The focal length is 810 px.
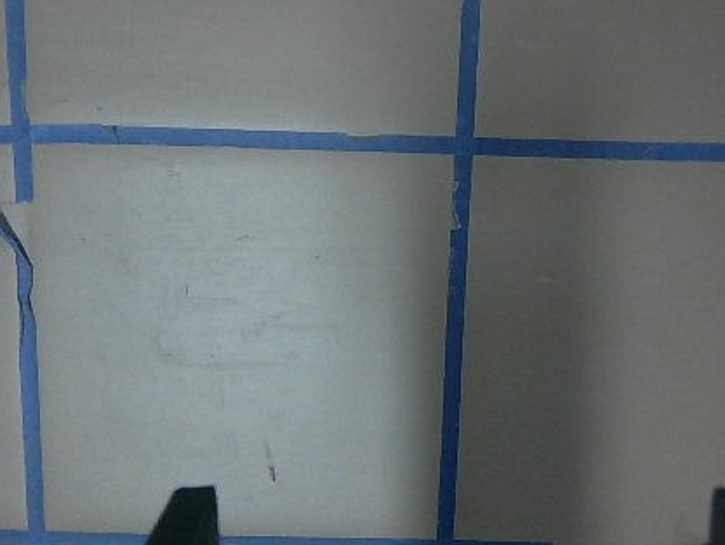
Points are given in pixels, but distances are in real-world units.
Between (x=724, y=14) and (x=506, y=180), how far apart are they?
0.146 metres

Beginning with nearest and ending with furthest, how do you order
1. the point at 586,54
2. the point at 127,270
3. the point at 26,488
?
the point at 586,54, the point at 127,270, the point at 26,488

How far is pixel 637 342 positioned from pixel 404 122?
0.184 metres

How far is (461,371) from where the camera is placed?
46.8 centimetres

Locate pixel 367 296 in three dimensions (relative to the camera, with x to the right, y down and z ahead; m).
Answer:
(0.003, 0.014, 0.460)

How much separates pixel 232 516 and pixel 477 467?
0.148 meters

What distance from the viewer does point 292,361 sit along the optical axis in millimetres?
469

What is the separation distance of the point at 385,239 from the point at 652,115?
0.533 feet

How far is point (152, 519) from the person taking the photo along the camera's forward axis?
1.620 ft

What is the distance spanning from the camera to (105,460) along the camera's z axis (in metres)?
0.486

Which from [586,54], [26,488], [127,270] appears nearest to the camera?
[586,54]

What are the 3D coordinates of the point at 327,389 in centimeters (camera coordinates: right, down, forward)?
(-2.0, 6.7, 47.3)

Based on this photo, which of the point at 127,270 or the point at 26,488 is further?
the point at 26,488

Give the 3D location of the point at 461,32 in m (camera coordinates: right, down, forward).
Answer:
(0.053, -0.129, 0.424)

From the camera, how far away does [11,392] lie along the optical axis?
478 millimetres

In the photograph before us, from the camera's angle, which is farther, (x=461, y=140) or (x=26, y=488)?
(x=26, y=488)

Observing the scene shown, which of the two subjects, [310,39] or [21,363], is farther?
[21,363]

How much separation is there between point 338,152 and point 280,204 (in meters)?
0.043

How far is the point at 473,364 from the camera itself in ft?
1.533

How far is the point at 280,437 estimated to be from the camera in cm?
48.0

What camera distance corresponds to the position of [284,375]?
471 mm

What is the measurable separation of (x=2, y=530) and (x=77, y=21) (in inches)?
11.81

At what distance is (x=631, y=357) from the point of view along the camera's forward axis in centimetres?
46.4
